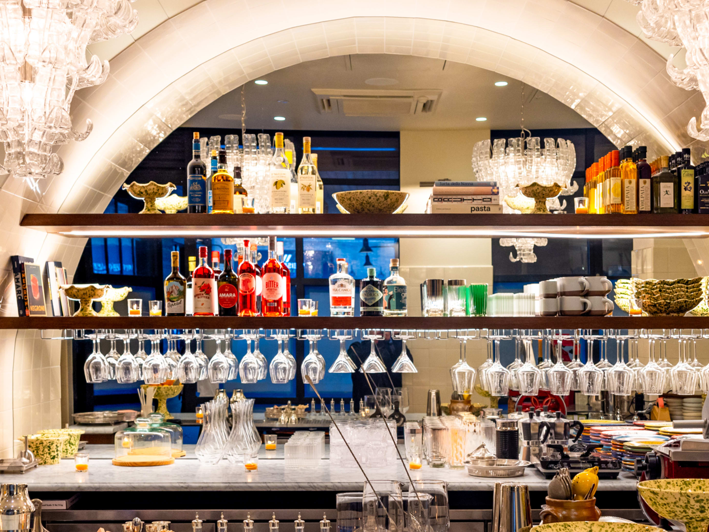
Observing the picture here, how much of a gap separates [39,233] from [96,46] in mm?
1050

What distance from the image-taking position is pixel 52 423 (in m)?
4.95

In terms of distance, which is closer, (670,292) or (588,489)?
(588,489)

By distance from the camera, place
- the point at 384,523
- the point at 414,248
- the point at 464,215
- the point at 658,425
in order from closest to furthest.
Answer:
the point at 384,523
the point at 464,215
the point at 658,425
the point at 414,248

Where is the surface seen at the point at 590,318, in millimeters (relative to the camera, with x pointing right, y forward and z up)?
(1076, 3964, -237)

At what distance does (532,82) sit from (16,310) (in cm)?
286

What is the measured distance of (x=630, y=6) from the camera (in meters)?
3.70

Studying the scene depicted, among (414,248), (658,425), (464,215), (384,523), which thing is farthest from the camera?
(414,248)

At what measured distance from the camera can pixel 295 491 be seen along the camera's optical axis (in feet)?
12.7

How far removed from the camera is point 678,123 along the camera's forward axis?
4.01m

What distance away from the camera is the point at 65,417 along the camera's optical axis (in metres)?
5.80

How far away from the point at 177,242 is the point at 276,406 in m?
3.05

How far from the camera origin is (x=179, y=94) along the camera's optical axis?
4.46 metres

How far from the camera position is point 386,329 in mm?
4133

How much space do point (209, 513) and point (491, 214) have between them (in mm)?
1801

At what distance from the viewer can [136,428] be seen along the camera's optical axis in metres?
4.70

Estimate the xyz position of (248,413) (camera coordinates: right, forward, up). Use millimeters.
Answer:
(-545, 4552, -759)

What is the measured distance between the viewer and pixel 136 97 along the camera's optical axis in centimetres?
426

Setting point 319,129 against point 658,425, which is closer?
point 658,425

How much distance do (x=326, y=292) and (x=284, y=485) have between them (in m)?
4.77

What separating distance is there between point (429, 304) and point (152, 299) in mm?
4695

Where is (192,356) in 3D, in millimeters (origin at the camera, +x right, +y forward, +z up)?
(-790, 4341, -440)
